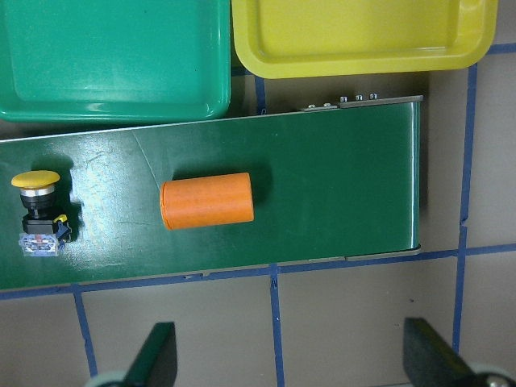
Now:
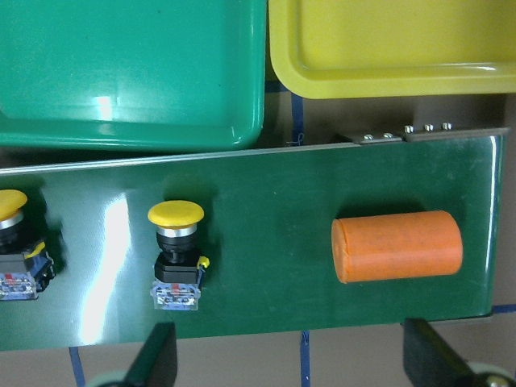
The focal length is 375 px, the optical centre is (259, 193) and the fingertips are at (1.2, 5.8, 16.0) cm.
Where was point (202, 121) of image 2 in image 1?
[182, 99]
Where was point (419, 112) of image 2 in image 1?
[360, 89]
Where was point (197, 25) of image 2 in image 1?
[177, 22]
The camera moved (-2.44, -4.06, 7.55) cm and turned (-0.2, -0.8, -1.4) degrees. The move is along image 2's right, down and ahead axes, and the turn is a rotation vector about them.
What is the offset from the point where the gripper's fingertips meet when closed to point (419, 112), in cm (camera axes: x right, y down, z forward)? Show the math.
Same point in image 1: (360, 89)
Lens distortion: small
Corrected for the turn = (360, 89) rotated by (0.2, 0.8, 1.4) degrees = (368, 90)
Shift in x = 368 - 419 = -51 px
Pixels from centre = 368 - 259 = 109 px
Depth = (focal length * move right - pixels from centre * move ahead) / shift = (375 * (-2.44) - 109 * 7.55) / (-51) = (-915 - 822.95) / (-51) = -1737.95 / (-51) = 34.1 cm
Right of the camera = (x - centre x) * depth / focal length = (419 - 259) * 34.1 / 375 = 14.5 cm
Down from the camera = (y - centre y) * depth / focal length = (112 - 193) * 34.1 / 375 = -7.4 cm
From the fingertips = (right, down, depth) - fingertips = (14.5, -7.4, 34.1) - (1.2, 5.8, 16.0) = (13.3, -13.2, 18.1) cm
Would the fingertips close on that exact spot? no
